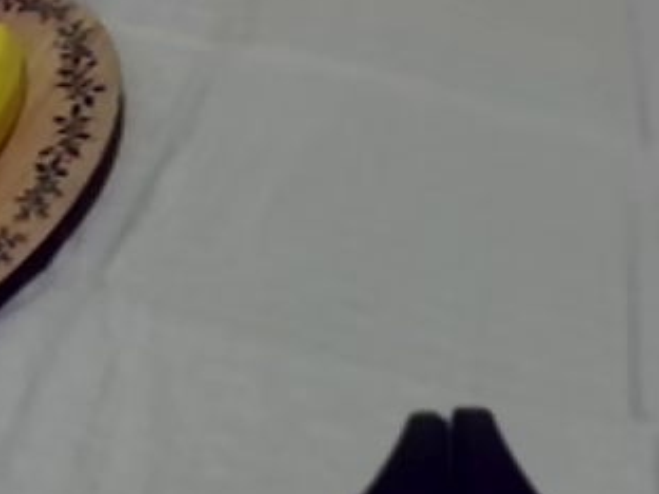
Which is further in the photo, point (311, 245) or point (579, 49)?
point (579, 49)

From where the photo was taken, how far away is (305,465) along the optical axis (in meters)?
0.280

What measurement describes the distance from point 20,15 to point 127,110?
10.5 centimetres

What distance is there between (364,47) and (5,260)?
9.17 inches

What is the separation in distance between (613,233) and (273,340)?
6.77 inches

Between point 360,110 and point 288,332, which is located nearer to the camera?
point 288,332

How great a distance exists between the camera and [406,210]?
367 mm

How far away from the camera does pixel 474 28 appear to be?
47.5 centimetres

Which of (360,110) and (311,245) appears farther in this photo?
(360,110)

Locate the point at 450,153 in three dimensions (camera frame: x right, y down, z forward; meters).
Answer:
(0.059, -0.046, 0.396)

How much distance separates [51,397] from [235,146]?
15.1 cm

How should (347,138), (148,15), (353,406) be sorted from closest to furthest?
(353,406) < (347,138) < (148,15)

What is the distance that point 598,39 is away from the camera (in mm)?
488

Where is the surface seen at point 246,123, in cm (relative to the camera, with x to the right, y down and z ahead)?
(-4.1, -5.9, 39.2)

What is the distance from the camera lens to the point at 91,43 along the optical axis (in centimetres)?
40.7

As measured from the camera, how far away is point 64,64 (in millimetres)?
396

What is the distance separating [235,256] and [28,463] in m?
0.121

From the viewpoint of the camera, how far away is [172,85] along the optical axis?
40.7cm

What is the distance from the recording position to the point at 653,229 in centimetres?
37.8

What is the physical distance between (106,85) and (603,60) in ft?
0.956

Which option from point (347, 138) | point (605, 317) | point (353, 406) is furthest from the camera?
point (347, 138)

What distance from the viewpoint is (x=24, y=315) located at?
12.04 inches

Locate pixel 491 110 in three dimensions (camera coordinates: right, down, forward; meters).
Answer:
(0.084, -0.072, 0.422)
